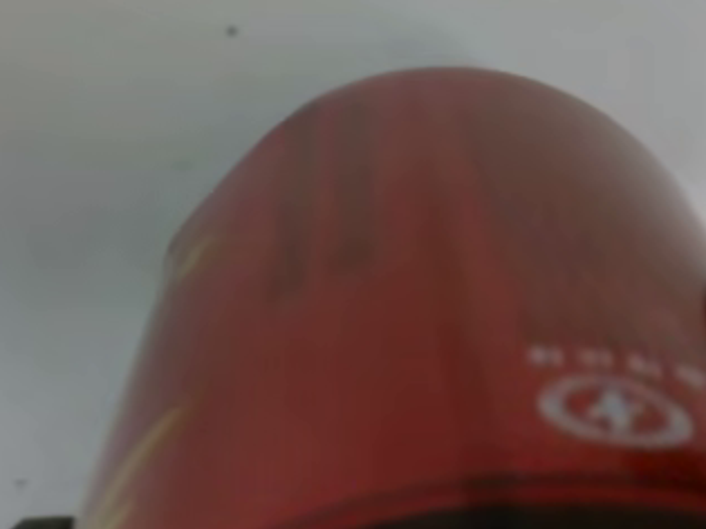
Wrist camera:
**How far away from the viewer does the surface at (x=68, y=424) sit?**
17.3 centimetres

**how far away is the surface at (x=19, y=119) from the camera in this shot**
17.1 centimetres

**How much distance separates the camera from the surface at (x=63, y=418)?**
17.3 centimetres

**Say the depth of the surface at (x=155, y=158).**
17.2 centimetres

**Say the depth of the surface at (x=364, y=70).**
17.2 centimetres

**Based on this photo, what's the distance between the surface at (x=16, y=191) and the surface at (x=63, y=418)?**
2.9 centimetres

